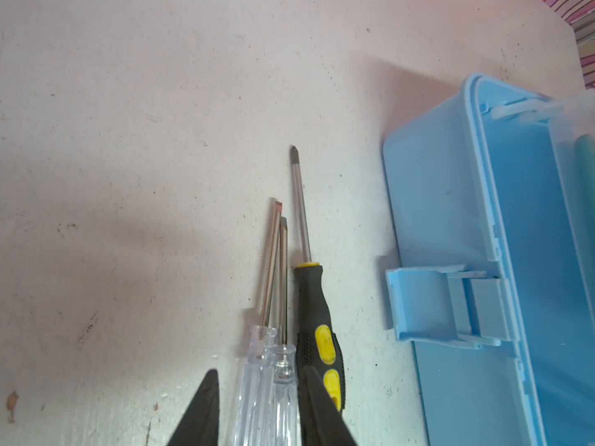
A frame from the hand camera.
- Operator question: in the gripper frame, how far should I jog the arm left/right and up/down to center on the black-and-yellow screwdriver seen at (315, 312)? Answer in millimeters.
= 36 right / 26 down
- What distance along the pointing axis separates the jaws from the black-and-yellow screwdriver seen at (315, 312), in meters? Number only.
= 0.063
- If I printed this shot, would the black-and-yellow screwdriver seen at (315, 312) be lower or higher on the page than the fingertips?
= higher
